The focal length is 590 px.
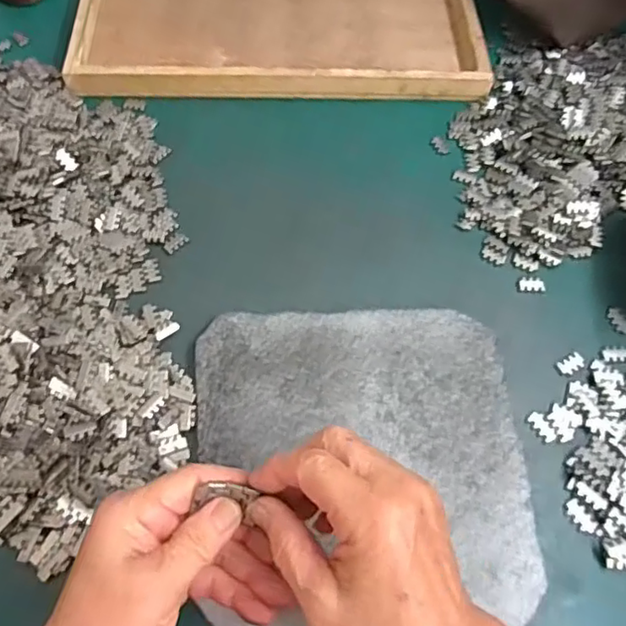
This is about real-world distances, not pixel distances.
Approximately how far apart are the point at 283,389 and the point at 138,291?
13.5 cm

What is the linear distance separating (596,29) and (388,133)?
9.48 inches

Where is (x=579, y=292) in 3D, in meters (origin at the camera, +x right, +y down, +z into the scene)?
(0.210, -0.018, 0.482)

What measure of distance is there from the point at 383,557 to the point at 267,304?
0.239 meters

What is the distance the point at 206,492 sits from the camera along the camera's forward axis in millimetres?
319

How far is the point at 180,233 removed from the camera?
1.558 feet

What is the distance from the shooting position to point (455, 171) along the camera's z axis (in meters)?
0.528

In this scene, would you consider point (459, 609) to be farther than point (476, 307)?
No

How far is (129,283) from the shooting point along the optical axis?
452 millimetres

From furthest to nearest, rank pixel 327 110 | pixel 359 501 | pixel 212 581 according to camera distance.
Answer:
pixel 327 110, pixel 212 581, pixel 359 501

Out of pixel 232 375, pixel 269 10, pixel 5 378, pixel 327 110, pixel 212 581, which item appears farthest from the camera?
pixel 269 10

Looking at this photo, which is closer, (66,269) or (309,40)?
(66,269)

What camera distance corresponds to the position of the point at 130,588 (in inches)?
10.83

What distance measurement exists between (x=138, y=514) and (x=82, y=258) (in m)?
0.229

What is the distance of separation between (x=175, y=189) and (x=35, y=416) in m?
0.215

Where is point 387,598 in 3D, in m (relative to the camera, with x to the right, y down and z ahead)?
(0.030, 0.117, 0.265)

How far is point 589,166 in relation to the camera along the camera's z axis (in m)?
0.510

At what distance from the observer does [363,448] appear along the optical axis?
305 mm

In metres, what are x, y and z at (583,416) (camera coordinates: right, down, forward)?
(0.187, 0.070, 0.437)

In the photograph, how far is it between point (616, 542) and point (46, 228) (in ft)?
1.489

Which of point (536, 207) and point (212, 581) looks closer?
point (212, 581)

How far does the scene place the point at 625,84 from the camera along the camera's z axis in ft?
1.788

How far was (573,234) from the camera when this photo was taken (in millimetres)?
497
